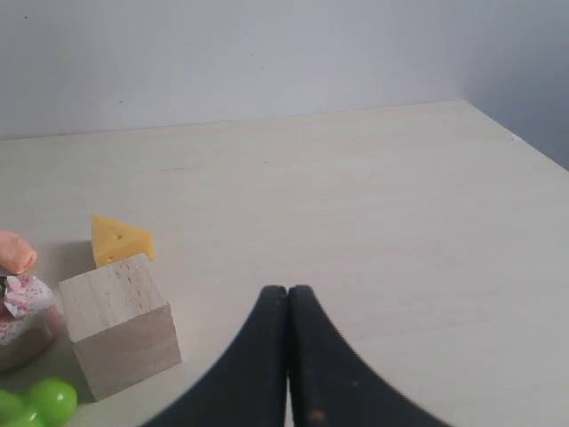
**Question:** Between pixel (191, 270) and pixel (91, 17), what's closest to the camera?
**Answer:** pixel (191, 270)

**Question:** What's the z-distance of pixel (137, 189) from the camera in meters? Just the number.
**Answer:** 0.527

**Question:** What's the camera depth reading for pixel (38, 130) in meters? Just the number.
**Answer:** 0.650

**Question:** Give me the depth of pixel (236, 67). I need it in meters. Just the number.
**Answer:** 0.636

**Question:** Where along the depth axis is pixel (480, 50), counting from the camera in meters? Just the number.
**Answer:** 0.675

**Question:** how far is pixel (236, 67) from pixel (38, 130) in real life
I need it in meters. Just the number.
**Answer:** 0.305

